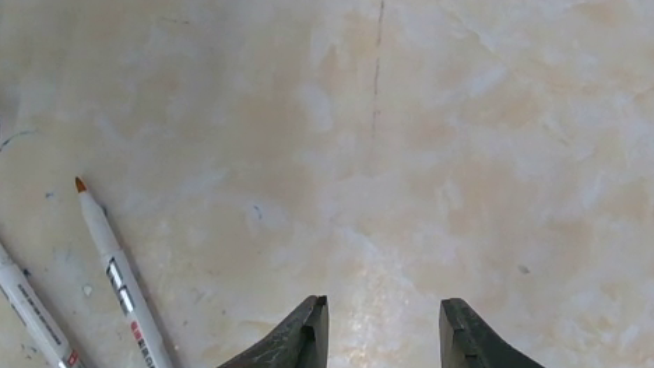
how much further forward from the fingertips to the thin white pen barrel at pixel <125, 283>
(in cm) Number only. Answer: 5.7
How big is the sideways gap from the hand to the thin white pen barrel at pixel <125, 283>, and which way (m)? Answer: 0.117 to the left
